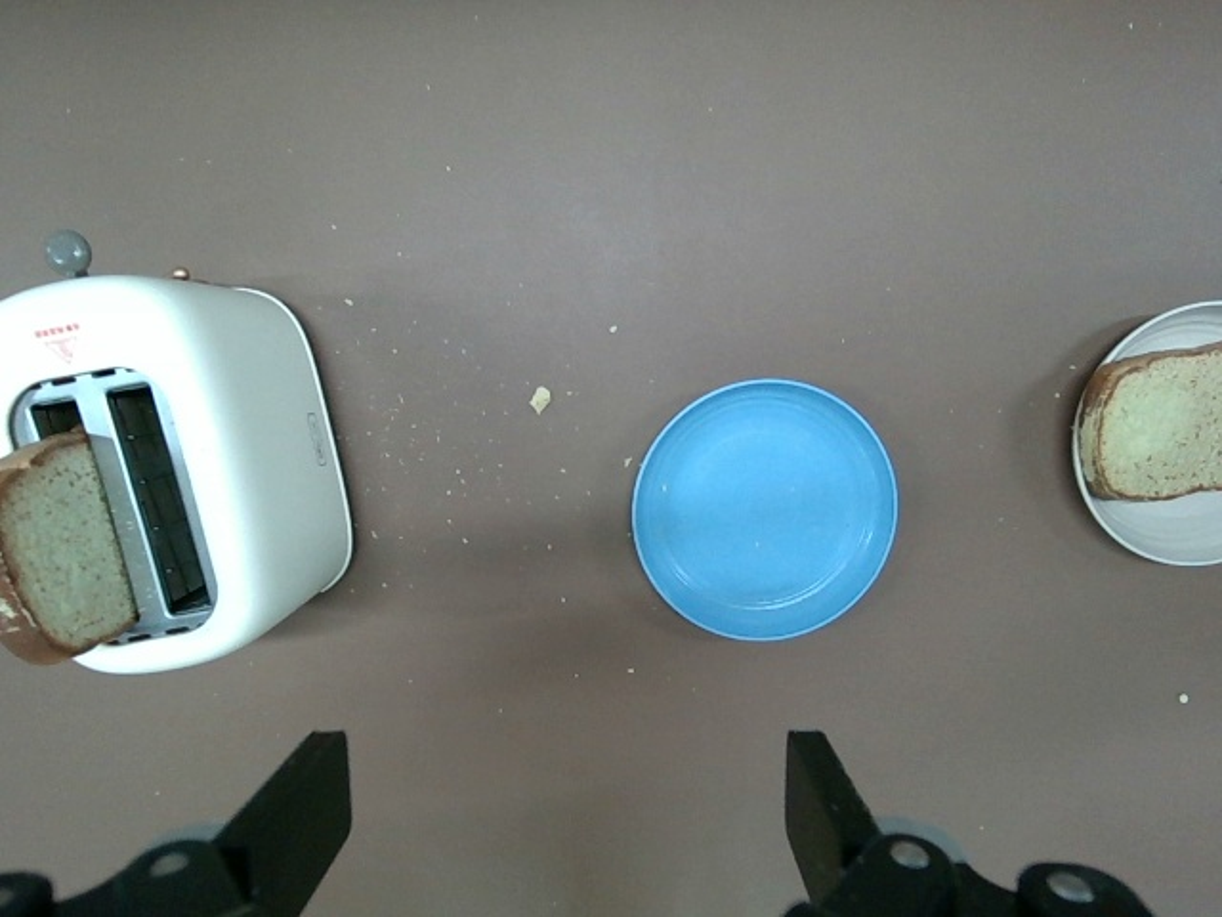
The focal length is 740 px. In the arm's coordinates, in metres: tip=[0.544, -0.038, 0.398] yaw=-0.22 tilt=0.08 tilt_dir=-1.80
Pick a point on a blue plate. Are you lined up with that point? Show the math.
Blue plate: pixel (766, 501)
Spot straight below the gripper: (603, 457)
Error right in the image ≈ 0.123 m
Error up in the image ≈ -0.036 m
Image right, in the arm's axes = (cos(yaw), sin(yaw)) = (cos(-0.22), sin(-0.22)) = (0.976, -0.218)
Image up, in the arm's axes = (-sin(yaw), cos(yaw)) = (0.218, 0.976)
Move = error right × image right + error up × image up = 0.123 × (0.976, -0.218) + (-0.036) × (0.218, 0.976) = (0.112, -0.062) m
Target = tip + move = (0.544, -0.038) + (0.112, -0.062) = (0.656, -0.100) m
Distance to move = √(0.112² + (-0.062)²) = 0.128 m
Lined up (within 0.02 m)? 0.128 ≥ 0.02, so no
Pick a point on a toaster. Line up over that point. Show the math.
Toaster: pixel (188, 377)
Spot straight below the gripper: (603, 457)
Error right in the image ≈ -0.218 m
Error up in the image ≈ 0.074 m
Image right, in the arm's axes = (cos(yaw), sin(yaw)) = (cos(-0.22), sin(-0.22)) = (0.976, -0.218)
Image up, in the arm's axes = (-sin(yaw), cos(yaw)) = (0.218, 0.976)
Move = error right × image right + error up × image up = -0.218 × (0.976, -0.218) + 0.074 × (0.218, 0.976) = (-0.197, 0.120) m
Target = tip + move = (0.544, -0.038) + (-0.197, 0.120) = (0.347, 0.082) m
Distance to move = √((-0.197)² + 0.120²) = 0.231 m
Lined up before the move (within 0.02 m)? 0.231 ≥ 0.02, so no
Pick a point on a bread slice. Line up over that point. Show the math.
Bread slice: pixel (65, 587)
Spot straight below the gripper: (603, 457)
Error right in the image ≈ -0.267 m
Error up in the image ≈ -0.027 m
Image right, in the arm's axes = (cos(yaw), sin(yaw)) = (cos(-0.22), sin(-0.22)) = (0.976, -0.218)
Image up, in the arm's axes = (-sin(yaw), cos(yaw)) = (0.218, 0.976)
Move = error right × image right + error up × image up = -0.267 × (0.976, -0.218) + (-0.027) × (0.218, 0.976) = (-0.266, 0.032) m
Target = tip + move = (0.544, -0.038) + (-0.266, 0.032) = (0.278, -0.006) m
Distance to move = √((-0.266)² + 0.032²) = 0.268 m
Lined up before the move (within 0.02 m)? 0.268 ≥ 0.02, so no
